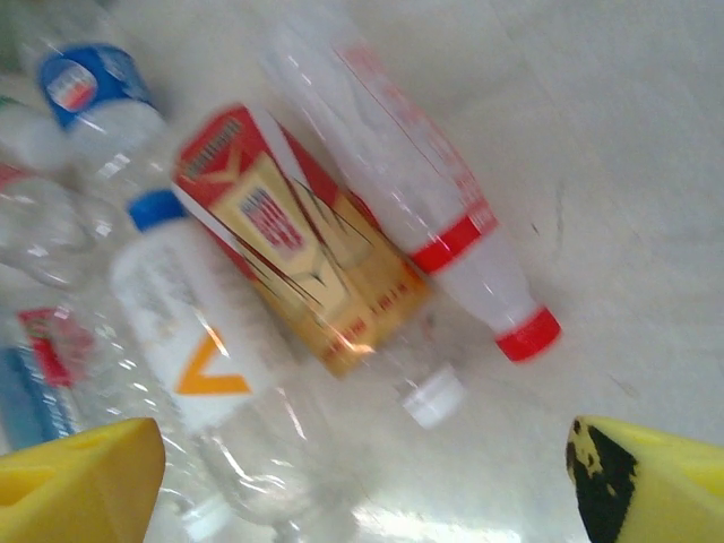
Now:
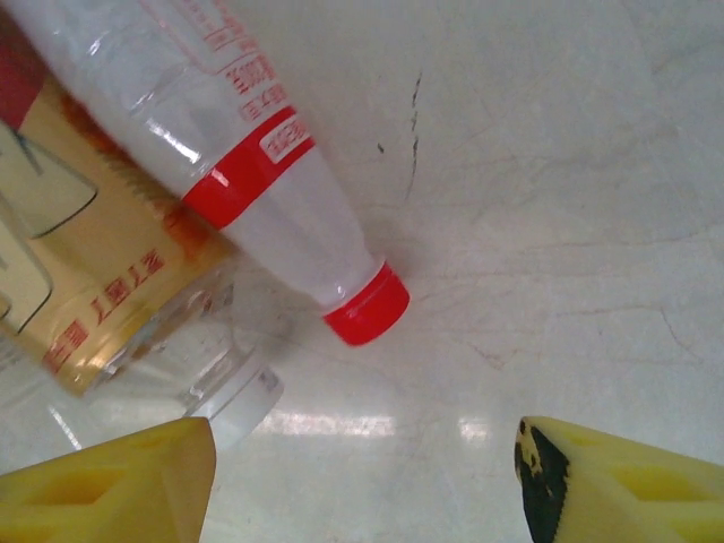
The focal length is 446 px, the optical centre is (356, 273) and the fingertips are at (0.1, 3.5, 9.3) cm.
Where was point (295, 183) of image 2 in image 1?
[484, 246]
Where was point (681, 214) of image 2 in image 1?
out of view
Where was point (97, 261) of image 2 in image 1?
[374, 284]
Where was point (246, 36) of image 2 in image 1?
[461, 159]
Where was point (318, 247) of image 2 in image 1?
[497, 290]
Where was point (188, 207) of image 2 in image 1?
[413, 260]
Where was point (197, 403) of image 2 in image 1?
[413, 392]
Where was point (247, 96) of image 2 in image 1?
[462, 192]
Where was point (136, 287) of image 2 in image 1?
[394, 302]
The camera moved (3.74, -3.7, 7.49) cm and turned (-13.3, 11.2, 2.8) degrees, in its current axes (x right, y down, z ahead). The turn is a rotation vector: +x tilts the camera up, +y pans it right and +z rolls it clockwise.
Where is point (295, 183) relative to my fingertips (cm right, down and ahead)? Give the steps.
Same point in image 1: (484, 246)
Lens distortion: small
Corrected for the turn = (484, 246) rotated by (13.3, -11.2, -2.8) degrees = (393, 137)
Shift in x = 393 - 295 = 98 px
Pixels from centre = 393 - 356 = 37 px
Depth = (focal length * move right - pixels from centre * move ahead) / shift = (446 * 3.74 - 37 * 7.49) / 98 = (1668.04 - 277.13) / 98 = 1390.91 / 98 = 14.2 cm
Right of the camera = (x - centre x) * depth / focal length = (295 - 356) * 14.2 / 446 = -1.9 cm
Down from the camera = (y - centre y) * depth / focal length = (183 - 273) * 14.2 / 446 = -2.9 cm
From the fingertips = (right, down, depth) - fingertips = (-1.9, -2.9, 14.2) - (0.1, 3.5, 9.3) = (-2.0, -6.4, 4.9) cm
Between the fingers? no
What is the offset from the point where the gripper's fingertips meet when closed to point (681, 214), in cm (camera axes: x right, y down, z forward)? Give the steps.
Same point in image 1: out of view, so can't triangulate
Depth ~ 16.1 cm
Right of the camera ~ 11.9 cm
Down from the camera ~ -2.1 cm
From the fingertips = (right, down, depth) - fingertips = (11.9, -2.1, 16.1) - (0.1, 3.5, 9.3) = (11.8, -5.6, 6.8) cm
Between the fingers? no
